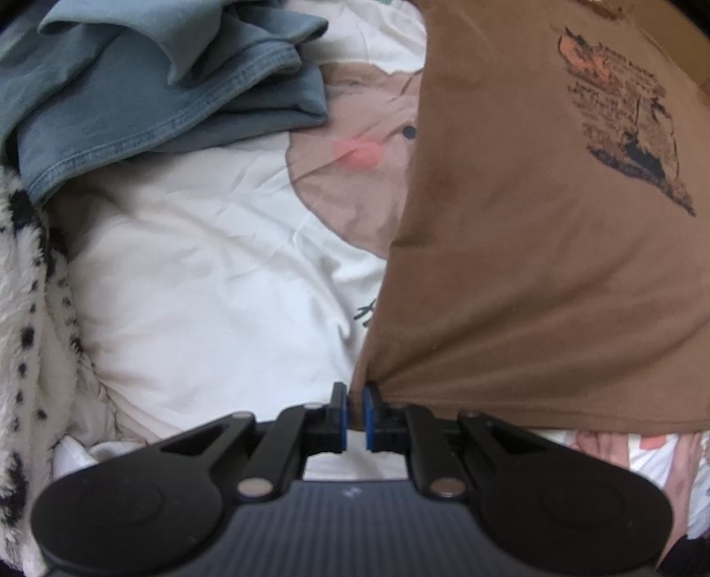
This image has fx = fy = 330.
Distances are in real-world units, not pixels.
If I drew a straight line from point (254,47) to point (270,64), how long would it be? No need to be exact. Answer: 2 centimetres
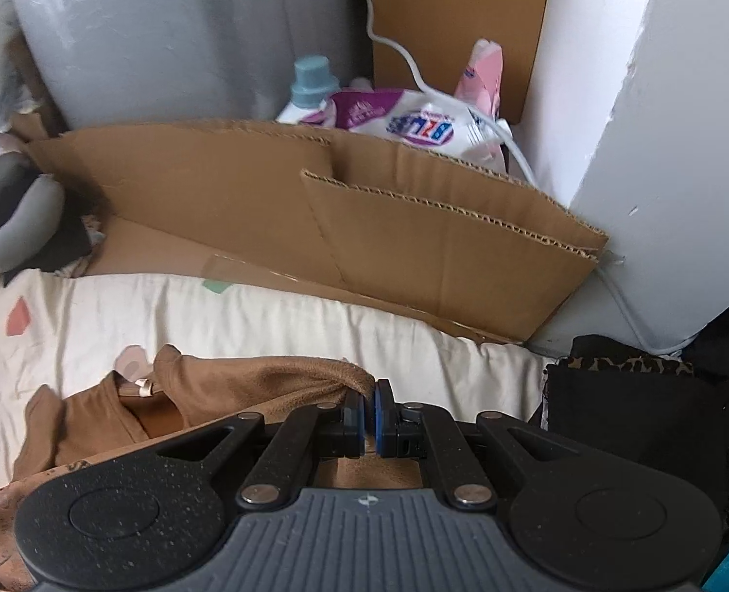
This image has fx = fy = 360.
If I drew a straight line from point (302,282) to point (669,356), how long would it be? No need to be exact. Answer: 46 centimetres
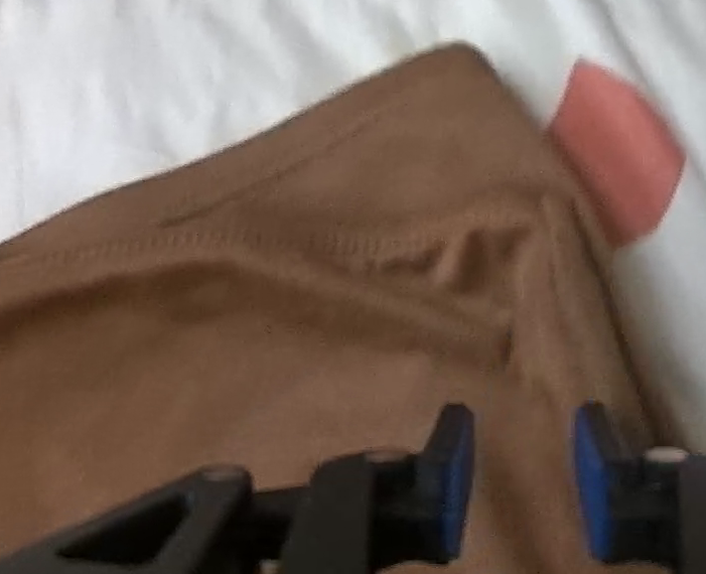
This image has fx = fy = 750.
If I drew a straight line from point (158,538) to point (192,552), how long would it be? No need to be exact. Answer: 1 centimetre
